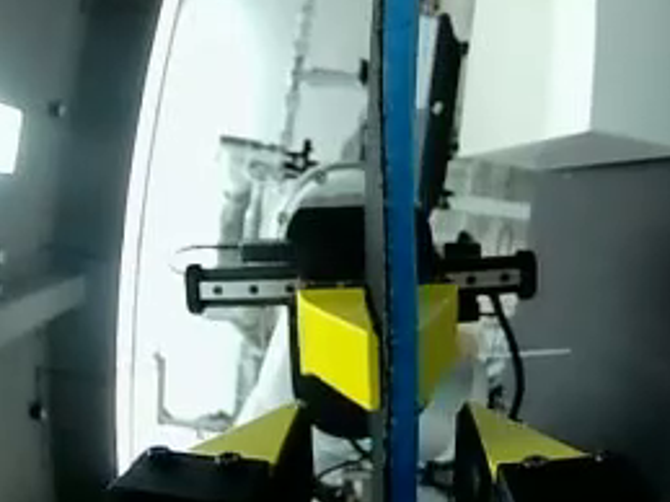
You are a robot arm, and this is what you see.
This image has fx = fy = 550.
The z-distance from the camera to point x=469, y=65 is 0.80 m.
distance from point x=301, y=45 to point x=469, y=65 is roughly 3.51 m
In the comparison between point x=228, y=73 and point x=301, y=45, the closer to the camera is point x=301, y=45.
From the viewpoint of this photo, point x=109, y=226 is 4.89 m away.
